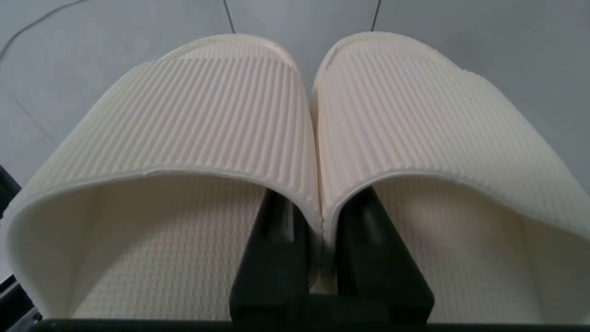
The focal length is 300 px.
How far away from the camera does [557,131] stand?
0.417 metres

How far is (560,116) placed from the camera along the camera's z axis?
1.352ft

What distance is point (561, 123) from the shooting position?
16.27 inches

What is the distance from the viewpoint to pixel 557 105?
1.350ft
